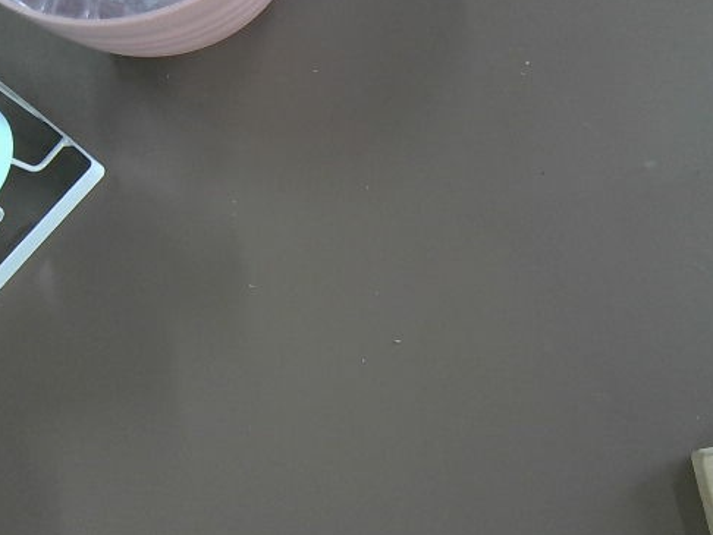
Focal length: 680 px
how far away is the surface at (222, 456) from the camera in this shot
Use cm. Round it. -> 38
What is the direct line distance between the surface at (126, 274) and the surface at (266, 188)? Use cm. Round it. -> 10
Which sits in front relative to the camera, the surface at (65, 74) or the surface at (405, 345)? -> surface at (405, 345)
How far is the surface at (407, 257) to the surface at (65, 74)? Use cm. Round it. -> 25
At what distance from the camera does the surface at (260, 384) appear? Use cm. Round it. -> 38
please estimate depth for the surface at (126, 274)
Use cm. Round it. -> 41
